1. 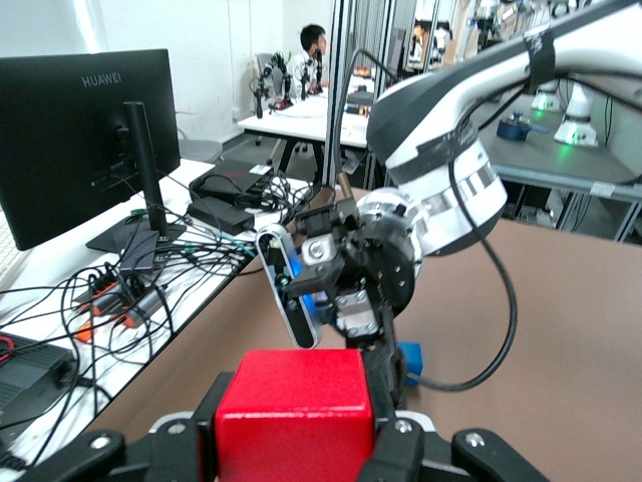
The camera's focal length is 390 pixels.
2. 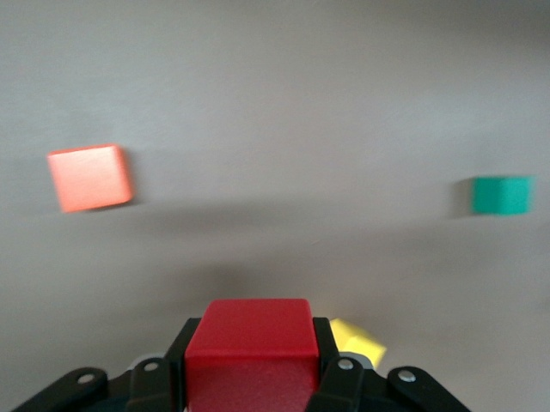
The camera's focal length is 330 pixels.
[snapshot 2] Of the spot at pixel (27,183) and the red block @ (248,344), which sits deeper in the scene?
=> spot at pixel (27,183)
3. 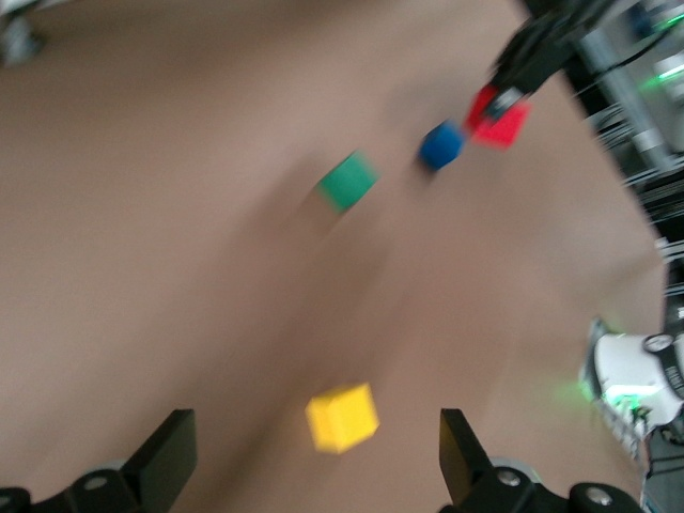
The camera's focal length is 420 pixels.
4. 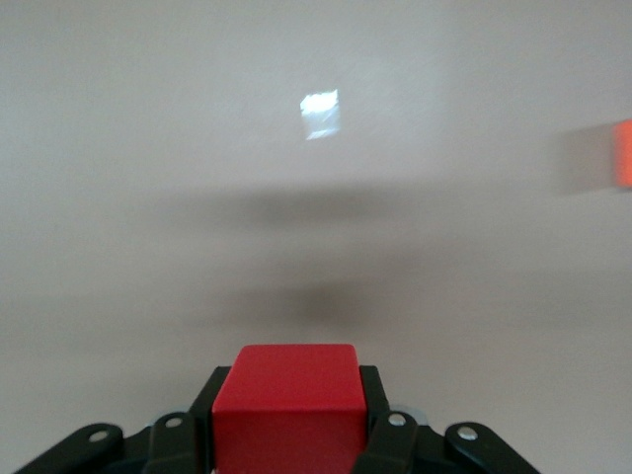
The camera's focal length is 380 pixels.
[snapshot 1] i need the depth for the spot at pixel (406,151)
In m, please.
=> 0.481
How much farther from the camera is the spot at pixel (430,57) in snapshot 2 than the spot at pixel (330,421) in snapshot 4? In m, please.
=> 0.308
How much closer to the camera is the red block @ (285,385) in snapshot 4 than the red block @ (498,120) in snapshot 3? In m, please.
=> 0.418
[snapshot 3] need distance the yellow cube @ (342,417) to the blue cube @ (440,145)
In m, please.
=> 0.468
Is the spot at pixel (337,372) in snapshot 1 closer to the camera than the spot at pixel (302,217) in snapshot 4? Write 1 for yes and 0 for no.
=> 1
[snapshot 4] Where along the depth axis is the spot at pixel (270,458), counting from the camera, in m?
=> 0.112
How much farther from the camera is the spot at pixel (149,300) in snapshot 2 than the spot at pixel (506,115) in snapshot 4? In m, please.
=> 0.052
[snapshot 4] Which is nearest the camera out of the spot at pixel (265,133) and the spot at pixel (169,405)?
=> spot at pixel (265,133)
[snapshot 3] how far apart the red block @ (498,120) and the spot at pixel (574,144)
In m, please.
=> 0.730
